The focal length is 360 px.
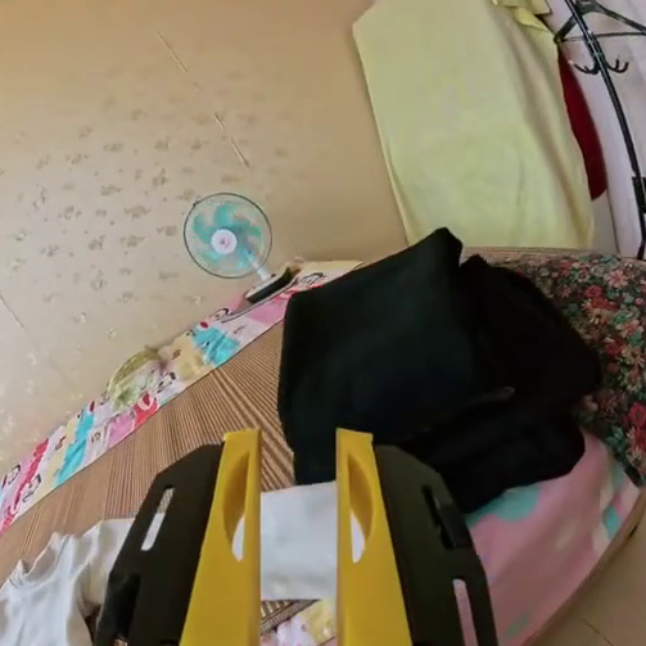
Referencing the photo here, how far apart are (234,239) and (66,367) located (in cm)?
115.7

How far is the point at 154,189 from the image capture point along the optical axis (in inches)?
72.45

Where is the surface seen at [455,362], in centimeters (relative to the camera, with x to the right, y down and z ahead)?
(10.8, 2.8, 28.6)

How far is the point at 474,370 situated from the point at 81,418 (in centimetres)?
195.1

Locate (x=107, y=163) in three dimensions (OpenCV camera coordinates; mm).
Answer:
(-1105, -947, 1722)

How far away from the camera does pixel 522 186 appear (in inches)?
66.65

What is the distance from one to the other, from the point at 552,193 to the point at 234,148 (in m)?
1.65

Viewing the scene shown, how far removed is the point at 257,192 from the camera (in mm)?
2067

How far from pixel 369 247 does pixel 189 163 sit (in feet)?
3.91

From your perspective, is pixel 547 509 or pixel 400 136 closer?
pixel 547 509

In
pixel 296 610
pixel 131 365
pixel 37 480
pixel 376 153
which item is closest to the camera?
pixel 296 610

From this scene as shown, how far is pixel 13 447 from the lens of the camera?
1545 mm

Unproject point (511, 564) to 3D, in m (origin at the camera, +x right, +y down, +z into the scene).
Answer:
(0.198, 0.221, 0.275)

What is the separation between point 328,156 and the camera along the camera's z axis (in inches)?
87.65

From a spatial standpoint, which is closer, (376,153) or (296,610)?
(296,610)

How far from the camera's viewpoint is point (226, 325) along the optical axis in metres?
1.66

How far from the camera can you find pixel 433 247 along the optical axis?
51.6 centimetres

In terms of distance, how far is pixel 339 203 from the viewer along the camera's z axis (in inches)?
89.96

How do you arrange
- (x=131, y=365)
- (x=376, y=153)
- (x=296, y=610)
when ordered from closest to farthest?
(x=296, y=610)
(x=131, y=365)
(x=376, y=153)

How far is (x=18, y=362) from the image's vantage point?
1570 mm

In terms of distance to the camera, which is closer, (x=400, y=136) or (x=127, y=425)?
(x=127, y=425)

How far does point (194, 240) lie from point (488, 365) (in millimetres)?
1634

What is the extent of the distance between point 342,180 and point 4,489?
2.66m
